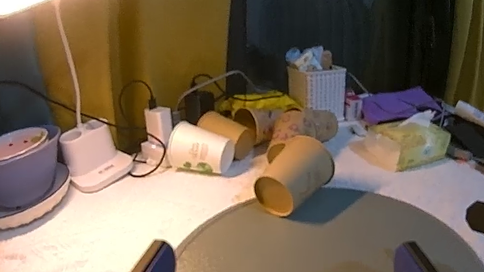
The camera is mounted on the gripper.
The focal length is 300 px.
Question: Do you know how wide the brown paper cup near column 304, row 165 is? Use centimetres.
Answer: 5.8 cm

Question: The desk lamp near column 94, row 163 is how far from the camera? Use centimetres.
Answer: 39.9 cm

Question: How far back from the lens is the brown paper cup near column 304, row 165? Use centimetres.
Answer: 33.0 cm

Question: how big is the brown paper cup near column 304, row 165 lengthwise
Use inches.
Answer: 3.9 in

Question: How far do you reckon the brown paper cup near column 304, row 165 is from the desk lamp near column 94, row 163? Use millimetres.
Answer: 320 mm

